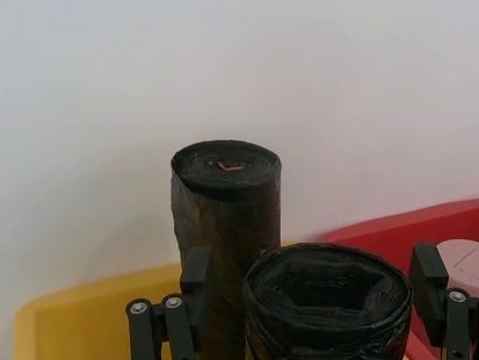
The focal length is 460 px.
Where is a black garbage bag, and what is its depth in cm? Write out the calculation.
Location: (319, 300)
Edges: (246, 303), (411, 301)
Apparent span = √((411 - 246)² + (303 - 301)²) = 165 px
Physical span ≈ 5.3 cm
Distance = focal length · physical span / apparent span = 460 · 5.3 / 165 = 14.8 cm
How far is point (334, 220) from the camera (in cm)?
34.7
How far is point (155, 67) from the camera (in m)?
0.243
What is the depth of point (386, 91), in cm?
30.7
